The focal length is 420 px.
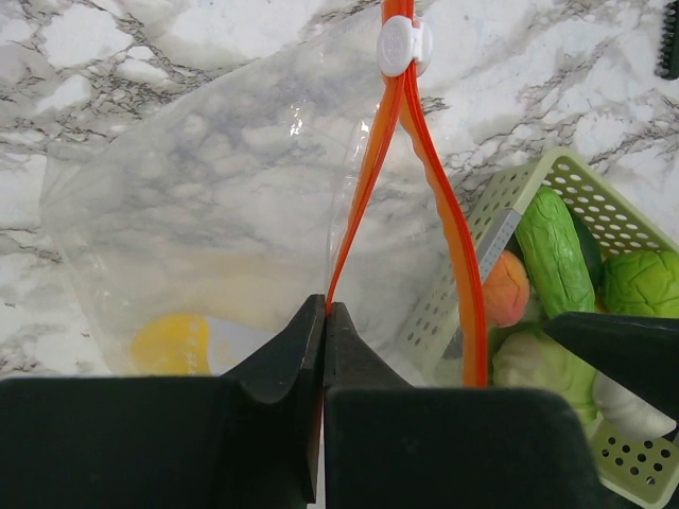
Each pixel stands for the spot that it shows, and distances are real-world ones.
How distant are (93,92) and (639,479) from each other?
0.566m

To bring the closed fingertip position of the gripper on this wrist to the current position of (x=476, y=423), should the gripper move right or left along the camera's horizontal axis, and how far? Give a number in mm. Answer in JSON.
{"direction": "right", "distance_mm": 16}

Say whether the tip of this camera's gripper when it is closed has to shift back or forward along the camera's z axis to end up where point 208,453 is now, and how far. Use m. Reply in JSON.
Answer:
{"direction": "back", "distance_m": 0.114}

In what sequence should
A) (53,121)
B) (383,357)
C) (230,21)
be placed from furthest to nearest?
(383,357)
(230,21)
(53,121)

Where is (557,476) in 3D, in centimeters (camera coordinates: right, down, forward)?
(1.5, 1.5, 2.8)

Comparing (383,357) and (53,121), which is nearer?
(53,121)

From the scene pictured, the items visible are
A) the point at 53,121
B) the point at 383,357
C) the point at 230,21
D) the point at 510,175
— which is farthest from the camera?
the point at 383,357

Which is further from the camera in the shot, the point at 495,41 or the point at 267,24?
the point at 495,41

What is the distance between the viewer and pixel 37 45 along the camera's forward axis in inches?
11.38

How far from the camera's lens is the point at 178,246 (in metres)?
0.325

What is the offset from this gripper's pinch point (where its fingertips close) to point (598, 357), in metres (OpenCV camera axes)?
(0.110, 0.021, 0.017)

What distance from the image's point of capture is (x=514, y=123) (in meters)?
0.394

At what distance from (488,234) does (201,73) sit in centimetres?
25.3

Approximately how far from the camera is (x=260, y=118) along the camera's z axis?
0.333m

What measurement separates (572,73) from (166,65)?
375 mm

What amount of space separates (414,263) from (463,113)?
0.144 m

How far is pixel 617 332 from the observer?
0.156 meters

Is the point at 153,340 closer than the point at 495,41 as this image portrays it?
Yes

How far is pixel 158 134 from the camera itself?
0.314m

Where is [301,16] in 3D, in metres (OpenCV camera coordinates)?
(-0.033, -0.197, 0.334)

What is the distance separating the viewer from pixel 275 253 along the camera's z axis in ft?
1.134

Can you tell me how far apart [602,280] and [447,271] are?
141 millimetres

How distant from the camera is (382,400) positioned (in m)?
0.032

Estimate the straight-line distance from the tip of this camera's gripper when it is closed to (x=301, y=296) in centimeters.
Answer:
20.8

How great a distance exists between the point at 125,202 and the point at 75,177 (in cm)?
3.7

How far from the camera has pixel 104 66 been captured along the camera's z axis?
11.85 inches

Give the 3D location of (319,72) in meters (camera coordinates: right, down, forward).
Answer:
(-0.019, -0.155, 0.342)
